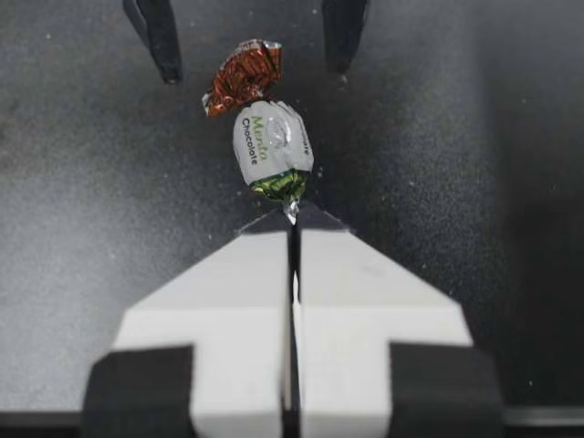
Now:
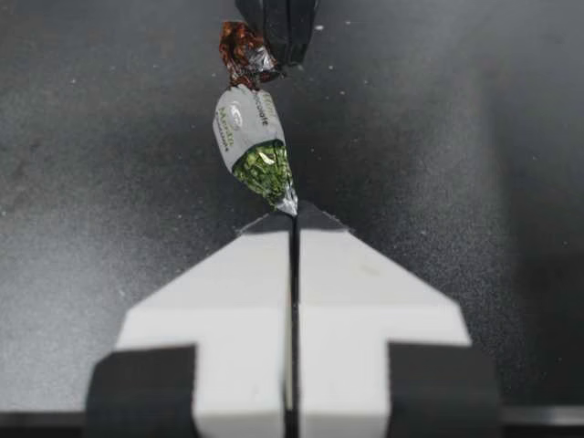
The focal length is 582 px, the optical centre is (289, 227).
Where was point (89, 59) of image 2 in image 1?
[62, 12]
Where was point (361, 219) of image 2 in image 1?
[349, 171]
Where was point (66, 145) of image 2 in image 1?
[45, 105]
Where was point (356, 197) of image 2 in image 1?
[343, 149]
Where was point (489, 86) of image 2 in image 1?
[479, 25]
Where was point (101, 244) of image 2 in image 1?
[88, 207]
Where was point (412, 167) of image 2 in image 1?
[400, 115]
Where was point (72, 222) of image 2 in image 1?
[57, 185]
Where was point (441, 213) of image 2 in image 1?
[429, 162]
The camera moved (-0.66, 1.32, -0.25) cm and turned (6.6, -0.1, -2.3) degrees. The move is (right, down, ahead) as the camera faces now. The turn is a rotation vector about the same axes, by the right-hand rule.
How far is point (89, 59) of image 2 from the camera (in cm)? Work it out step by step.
In image 1: (62, 12)
Lens distortion: small
With the camera's turn undone = (62, 12) rotated by (-6.6, 0.1, 2.3) degrees = (78, 77)
Parallax in y = 77 − 59 = 18 px
Pixels from centre = 77 − 227 = -150 px
Depth = (focal length × move down − pixels from centre × move ahead) ÷ parallax = (582 × 1.32 − (-150) × (-0.25)) ÷ 18 = (768.24 − 37.5) ÷ 18 = 730.74 ÷ 18 = 40.6 cm
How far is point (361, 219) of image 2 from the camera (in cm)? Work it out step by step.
In image 1: (349, 171)
Lens distortion: small
With the camera's turn undone = (349, 171) rotated by (-6.6, 0.1, 2.3) degrees = (351, 241)
Parallax in y = 241 − 219 = 22 px
Pixels from centre = 241 − 227 = 14 px
Depth = (focal length × move down − pixels from centre × move ahead) ÷ parallax = (582 × 1.32 − 14 × (-0.25)) ÷ 22 = (768.24 − (-3.5)) ÷ 22 = 771.74 ÷ 22 = 35.1 cm
